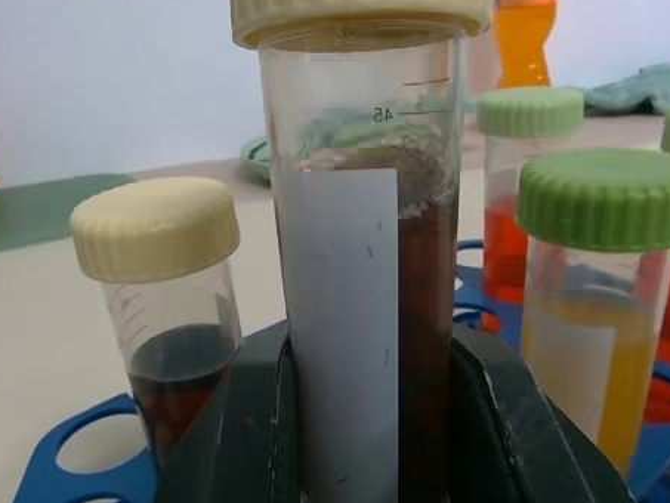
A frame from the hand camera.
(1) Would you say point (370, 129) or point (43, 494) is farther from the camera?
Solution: point (43, 494)
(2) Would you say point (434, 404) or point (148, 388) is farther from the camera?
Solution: point (148, 388)
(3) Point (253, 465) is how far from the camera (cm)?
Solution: 6.0 cm
